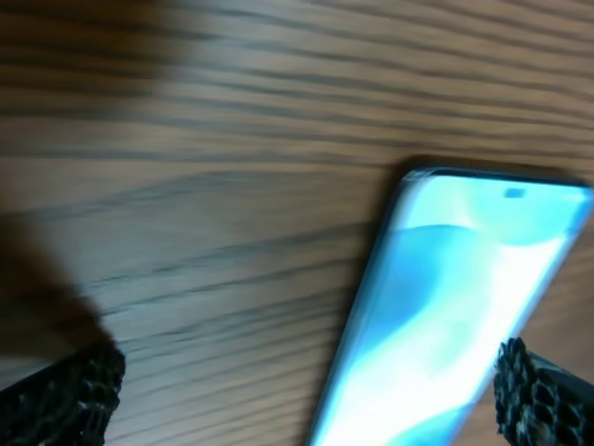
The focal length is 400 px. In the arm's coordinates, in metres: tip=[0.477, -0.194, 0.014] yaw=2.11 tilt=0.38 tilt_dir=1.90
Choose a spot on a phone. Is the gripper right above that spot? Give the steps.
Phone: pixel (482, 227)
Where the gripper would land: (281, 309)
Gap right in the picture ≈ 0.057 m
Gap up in the picture ≈ 0.019 m
Picture right, in the arm's axes = (cos(yaw), sin(yaw)) = (cos(2.11), sin(2.11)) = (-0.513, 0.858)
Picture up, in the arm's axes = (-sin(yaw), cos(yaw)) = (-0.858, -0.513)
Move = gap right · picture right + gap up · picture up = 0.057 · (-0.513, 0.858) + 0.019 · (-0.858, -0.513) = (-0.046, 0.039) m
Goal = tip + move = (0.477, -0.194) + (-0.046, 0.039) = (0.431, -0.155) m
Distance to move = √((-0.046)² + 0.039²) = 0.060 m
Lined up (within 0.02 m)? 0.060 ≥ 0.02, so no
